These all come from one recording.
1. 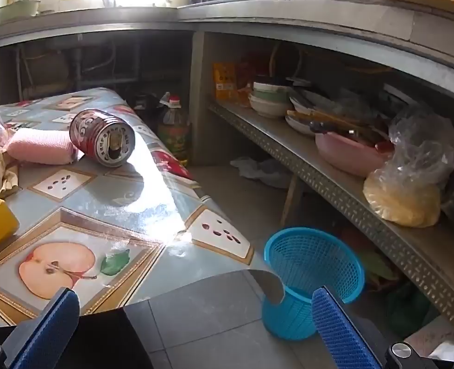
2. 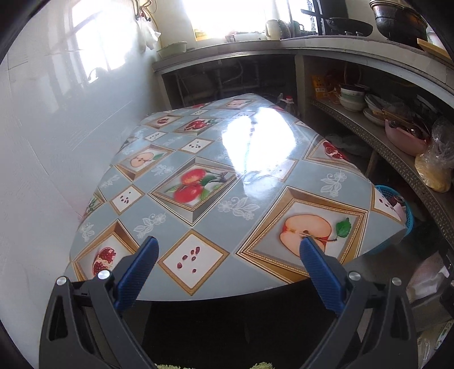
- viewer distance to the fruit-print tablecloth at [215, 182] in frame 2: 11.7 inches
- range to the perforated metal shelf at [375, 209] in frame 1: 21.2 inches
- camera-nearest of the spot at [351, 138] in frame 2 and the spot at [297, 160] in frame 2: The spot at [297, 160] in frame 2
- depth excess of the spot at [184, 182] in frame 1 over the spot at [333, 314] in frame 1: 9.3 inches
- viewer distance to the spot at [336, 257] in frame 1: 26.7 inches
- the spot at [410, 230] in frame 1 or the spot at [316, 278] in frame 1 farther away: The spot at [316, 278] in frame 1
